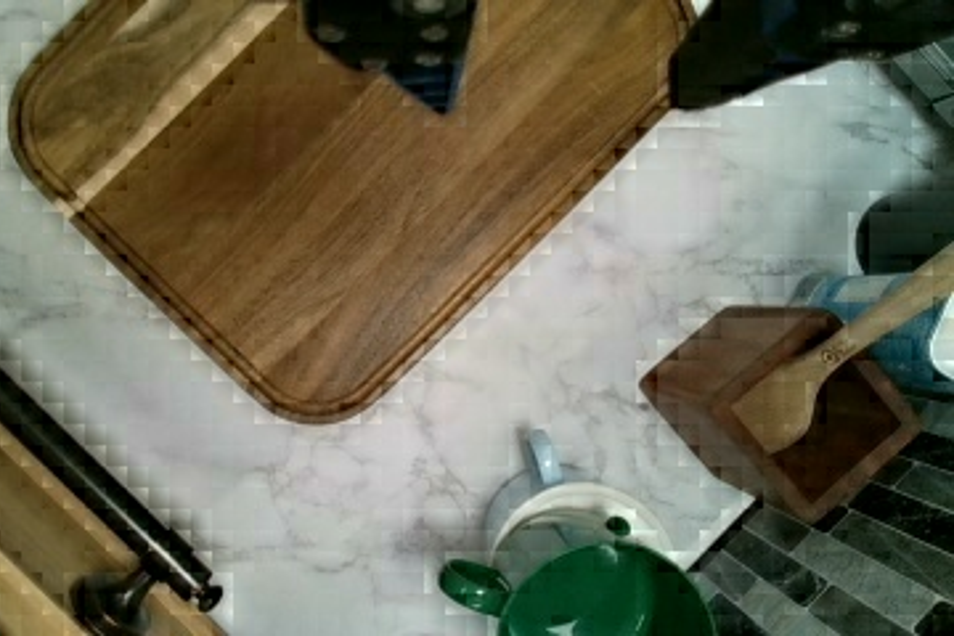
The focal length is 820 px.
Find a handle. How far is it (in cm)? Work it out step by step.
Location: (473, 584)
Edge pixels: (439, 575), (507, 597)
Size in the image = √((507 − 439)² + (597 − 575)²) = 71 px
Real size ≈ 3.6 cm
Distance = focal length × real size ÷ size in the image = 820 × 3.6 ÷ 71 = 41.6 cm
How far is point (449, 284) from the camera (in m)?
0.537
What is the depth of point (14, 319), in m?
0.537
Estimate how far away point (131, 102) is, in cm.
52.5
